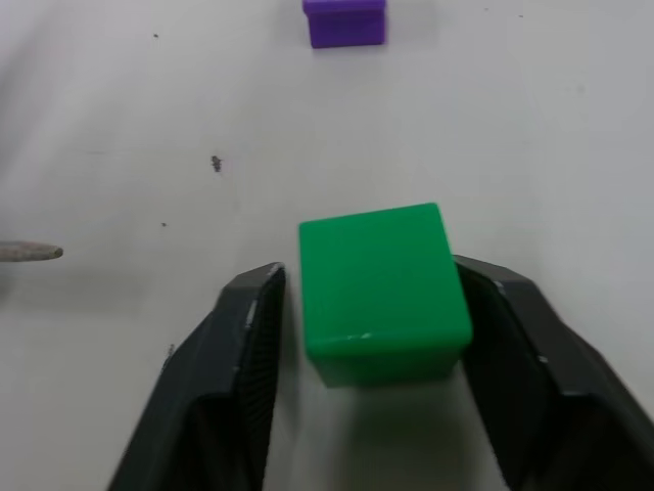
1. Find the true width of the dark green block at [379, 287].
29 mm
